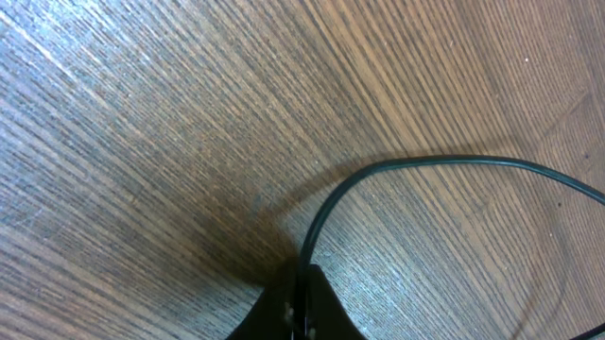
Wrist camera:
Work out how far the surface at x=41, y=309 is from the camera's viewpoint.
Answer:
2.9 inches
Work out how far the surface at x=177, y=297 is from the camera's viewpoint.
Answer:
3.4 inches
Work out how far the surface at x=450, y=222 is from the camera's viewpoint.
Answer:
4.8 inches
